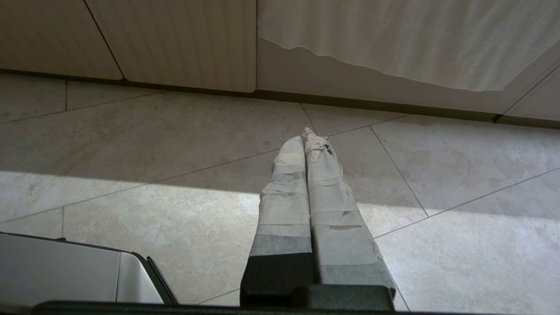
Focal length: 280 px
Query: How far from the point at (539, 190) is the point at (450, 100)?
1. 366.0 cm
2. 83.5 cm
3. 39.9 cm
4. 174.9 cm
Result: 3
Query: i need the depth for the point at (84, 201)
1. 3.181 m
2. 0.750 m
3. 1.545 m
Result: 2
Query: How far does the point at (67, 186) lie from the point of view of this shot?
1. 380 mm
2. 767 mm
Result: 2
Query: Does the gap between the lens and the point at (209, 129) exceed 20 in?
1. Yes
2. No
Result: 1
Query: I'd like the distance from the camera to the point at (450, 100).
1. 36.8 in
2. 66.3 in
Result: 1
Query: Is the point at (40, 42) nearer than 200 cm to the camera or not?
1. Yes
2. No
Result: 1
